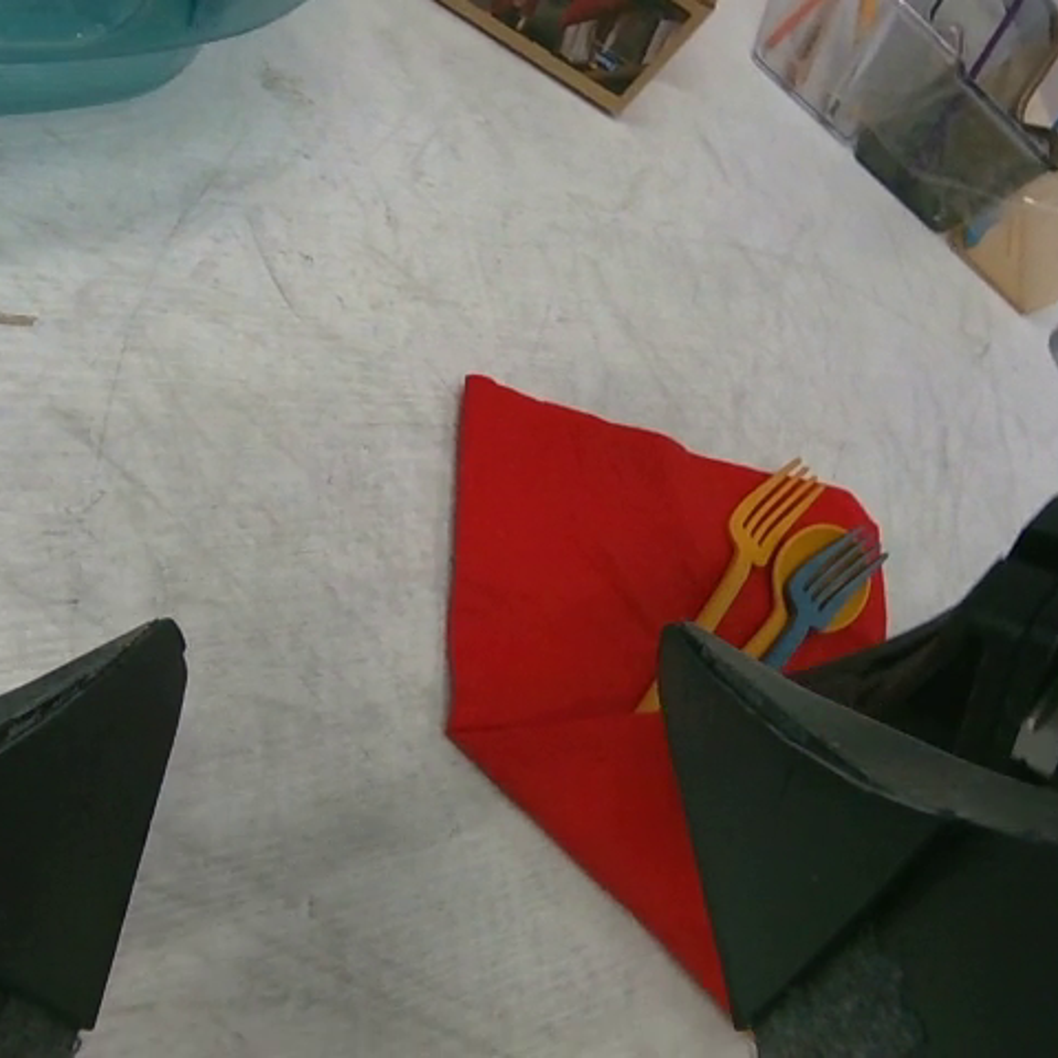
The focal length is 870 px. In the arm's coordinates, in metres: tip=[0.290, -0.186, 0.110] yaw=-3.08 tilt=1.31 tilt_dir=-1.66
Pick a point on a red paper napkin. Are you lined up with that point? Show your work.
Red paper napkin: pixel (591, 519)
Going straight down, the gripper lands at: (258, 723)
Offset right in the image ~ 0.108 m
Offset up in the image ~ 0.079 m
Image right, in the arm's axes = (cos(yaw), sin(yaw)) = (cos(-3.08), sin(-3.08)) = (-0.998, -0.062)
Image up, in the arm's axes = (-sin(yaw), cos(yaw)) = (0.062, -0.998)
Move = offset right * image right + offset up * image up = 0.108 * (-0.998, -0.062) + 0.079 * (0.062, -0.998) = (-0.103, -0.086) m
Target = tip + move = (0.290, -0.186) + (-0.103, -0.086) = (0.187, -0.272) m
Length of the move = sqrt((-0.103)**2 + (-0.086)**2) = 0.134 m
Lined up (within 0.02 m)? 0.134 >= 0.02, so no
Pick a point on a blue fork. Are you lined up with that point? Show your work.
Blue fork: pixel (825, 583)
Going straight down, the gripper lands at: (258, 723)
Offset right in the image ~ 0.214 m
Offset up in the image ~ 0.073 m
Image right, in the arm's axes = (cos(yaw), sin(yaw)) = (cos(-3.08), sin(-3.08)) = (-0.998, -0.062)
Image up, in the arm's axes = (-sin(yaw), cos(yaw)) = (0.062, -0.998)
Move = offset right * image right + offset up * image up = 0.214 * (-0.998, -0.062) + 0.073 * (0.062, -0.998) = (-0.209, -0.086) m
Target = tip + move = (0.290, -0.186) + (-0.209, -0.086) = (0.081, -0.272) m
Length of the move = sqrt((-0.209)**2 + (-0.086)**2) = 0.226 m
Lined up (within 0.02 m)? 0.226 >= 0.02, so no
